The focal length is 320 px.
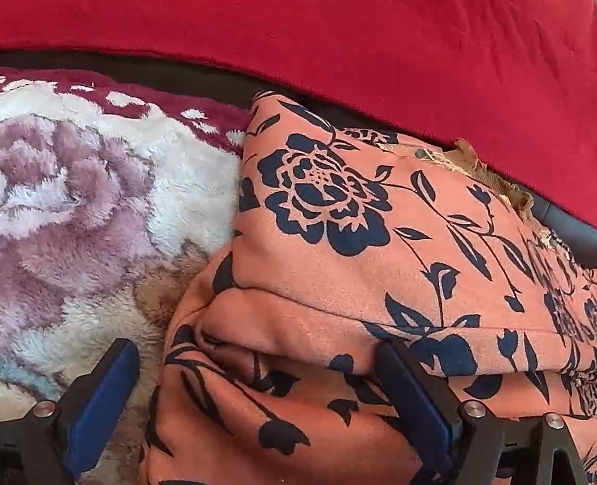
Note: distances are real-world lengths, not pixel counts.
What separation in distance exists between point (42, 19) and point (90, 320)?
1.165ft

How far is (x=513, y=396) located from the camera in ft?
0.359

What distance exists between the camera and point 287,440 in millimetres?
78

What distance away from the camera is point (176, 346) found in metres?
0.097

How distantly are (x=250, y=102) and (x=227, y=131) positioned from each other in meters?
0.086

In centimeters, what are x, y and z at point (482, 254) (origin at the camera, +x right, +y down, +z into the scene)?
(10.0, 0.5, 15.3)

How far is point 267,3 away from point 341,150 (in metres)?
0.194

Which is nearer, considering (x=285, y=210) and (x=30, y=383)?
(x=30, y=383)

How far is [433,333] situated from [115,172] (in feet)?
0.533

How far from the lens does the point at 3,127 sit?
116mm

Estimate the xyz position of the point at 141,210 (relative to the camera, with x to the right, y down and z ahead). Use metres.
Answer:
(-0.073, -0.016, 0.136)

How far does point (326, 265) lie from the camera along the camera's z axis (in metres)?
0.116

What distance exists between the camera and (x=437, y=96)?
28.7 cm

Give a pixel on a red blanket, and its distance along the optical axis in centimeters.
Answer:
[311,10], 25.4 centimeters

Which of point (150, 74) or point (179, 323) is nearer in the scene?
point (179, 323)

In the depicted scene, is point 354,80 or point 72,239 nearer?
point 72,239

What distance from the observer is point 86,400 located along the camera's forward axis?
0.203ft

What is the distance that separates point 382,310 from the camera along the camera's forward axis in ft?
0.366
